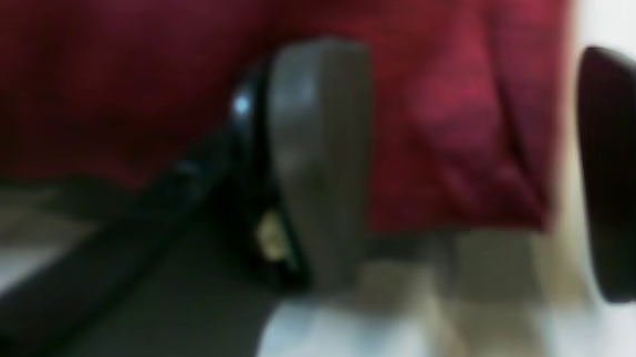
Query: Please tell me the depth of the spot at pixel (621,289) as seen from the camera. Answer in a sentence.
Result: It's roughly 9 centimetres from the lens.
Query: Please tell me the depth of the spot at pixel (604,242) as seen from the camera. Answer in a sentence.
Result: It's roughly 9 centimetres from the lens.
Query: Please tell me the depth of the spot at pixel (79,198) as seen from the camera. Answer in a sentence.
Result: It's roughly 17 centimetres from the lens.
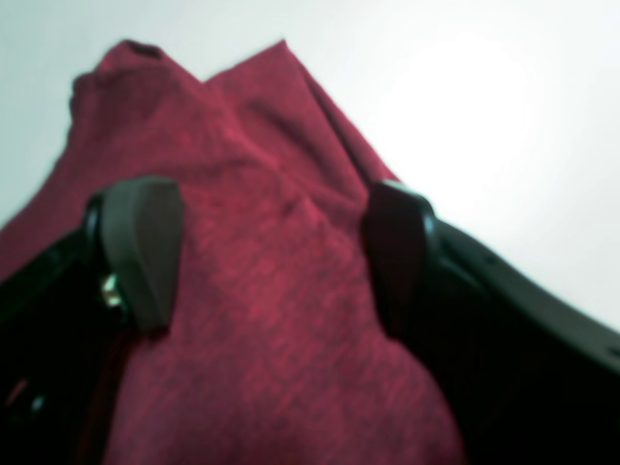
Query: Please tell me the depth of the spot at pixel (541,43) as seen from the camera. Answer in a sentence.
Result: It's roughly 13 centimetres from the lens.
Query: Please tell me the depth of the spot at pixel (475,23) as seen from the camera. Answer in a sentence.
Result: It's roughly 13 centimetres from the lens.
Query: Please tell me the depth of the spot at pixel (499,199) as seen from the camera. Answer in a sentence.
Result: It's roughly 12 centimetres from the lens.
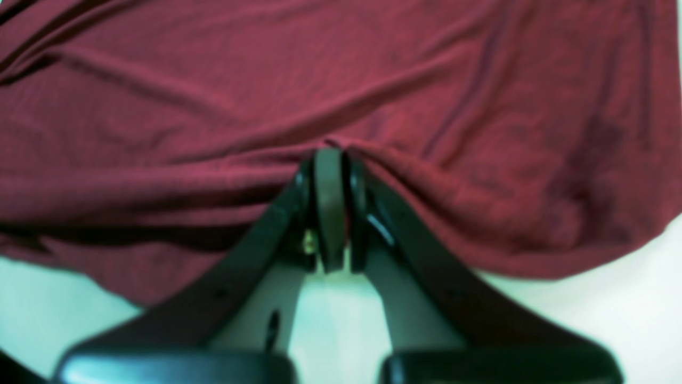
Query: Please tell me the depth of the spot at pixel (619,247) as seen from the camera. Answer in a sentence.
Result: It's roughly 14 centimetres from the lens.
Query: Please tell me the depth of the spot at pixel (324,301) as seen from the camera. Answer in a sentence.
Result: It's roughly 17 centimetres from the lens.
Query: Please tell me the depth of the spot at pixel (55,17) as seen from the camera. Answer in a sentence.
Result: It's roughly 25 centimetres from the lens.
